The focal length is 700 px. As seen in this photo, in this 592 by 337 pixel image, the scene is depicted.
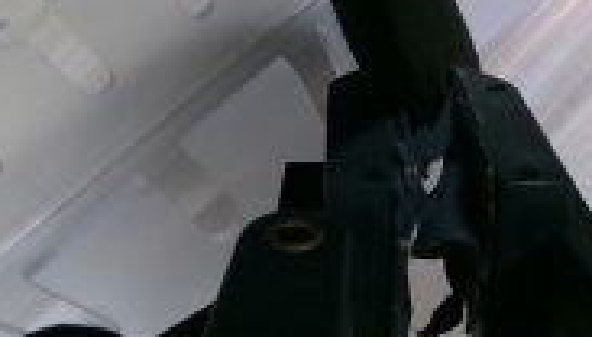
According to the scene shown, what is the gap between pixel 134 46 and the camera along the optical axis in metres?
0.20

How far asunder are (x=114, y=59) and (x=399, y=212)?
0.460 ft

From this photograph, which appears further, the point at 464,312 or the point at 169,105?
the point at 169,105

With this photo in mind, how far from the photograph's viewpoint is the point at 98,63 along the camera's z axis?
0.20 meters

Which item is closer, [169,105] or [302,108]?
[302,108]

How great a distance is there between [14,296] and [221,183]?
0.05 metres

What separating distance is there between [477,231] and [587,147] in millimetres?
135

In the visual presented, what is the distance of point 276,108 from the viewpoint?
160 mm

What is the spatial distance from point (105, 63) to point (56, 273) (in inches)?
3.07

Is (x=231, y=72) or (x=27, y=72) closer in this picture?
(x=27, y=72)

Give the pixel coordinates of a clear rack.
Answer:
(76, 127)

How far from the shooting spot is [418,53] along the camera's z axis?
96 mm

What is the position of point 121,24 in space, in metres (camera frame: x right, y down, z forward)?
(-0.048, -0.040, 0.196)

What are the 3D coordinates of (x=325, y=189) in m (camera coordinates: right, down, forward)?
(0.004, 0.002, 0.084)

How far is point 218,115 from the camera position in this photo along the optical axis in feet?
0.50

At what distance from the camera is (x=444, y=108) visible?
103mm

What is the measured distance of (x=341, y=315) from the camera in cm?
6.4

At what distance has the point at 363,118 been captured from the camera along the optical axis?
0.10m
